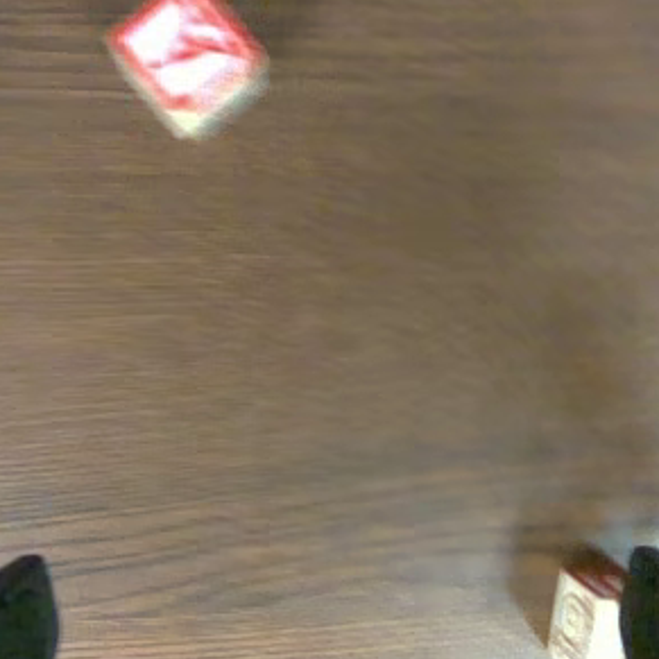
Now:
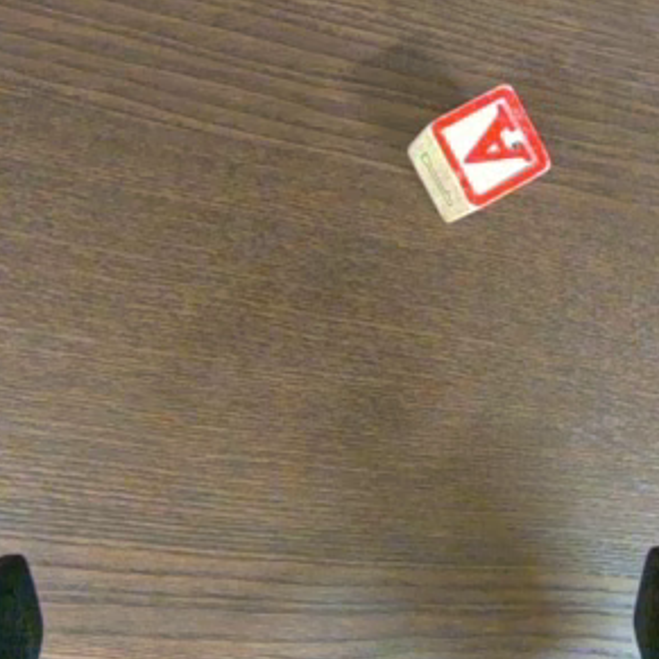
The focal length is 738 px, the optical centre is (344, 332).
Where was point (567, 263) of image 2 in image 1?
[324, 158]
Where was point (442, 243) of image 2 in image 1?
[183, 162]
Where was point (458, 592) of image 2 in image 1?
[277, 518]
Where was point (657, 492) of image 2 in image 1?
[469, 377]
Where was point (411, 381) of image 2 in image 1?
[180, 312]
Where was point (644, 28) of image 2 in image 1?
out of view
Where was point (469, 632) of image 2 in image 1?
[297, 557]
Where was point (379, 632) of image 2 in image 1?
[201, 575]
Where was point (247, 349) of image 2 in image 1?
out of view
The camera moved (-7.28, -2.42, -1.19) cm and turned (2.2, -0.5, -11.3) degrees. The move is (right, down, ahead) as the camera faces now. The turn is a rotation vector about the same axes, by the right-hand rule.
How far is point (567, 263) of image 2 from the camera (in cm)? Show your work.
In image 1: (324, 158)
Lens distortion: small
Without the rotation = (324, 158) rotated by (-2.2, 0.5, 11.3) degrees = (362, 188)
Shift in x = 362 - 567 = -205 px
Pixels from centre = 362 - 344 = 18 px
Depth = (focal length * move right - pixels from centre * move ahead) / shift = (738 * (-7.28) - 18 * (-1.19)) / (-205) = (-5372.64 - (-21.42)) / (-205) = -5351.22 / (-205) = 26.1 cm
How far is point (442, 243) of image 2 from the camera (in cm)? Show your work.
In image 1: (183, 162)
Lens distortion: small
Without the rotation = (183, 162) rotated by (-2.2, 0.5, 11.3) degrees = (224, 164)
Shift in x = 224 - 442 = -218 px
Pixels from centre = 224 - 344 = -120 px
Depth = (focal length * move right - pixels from centre * move ahead) / shift = (738 * (-7.28) - (-120) * (-1.19)) / (-218) = (-5372.64 - 142.8) / (-218) = -5515.44 / (-218) = 25.3 cm
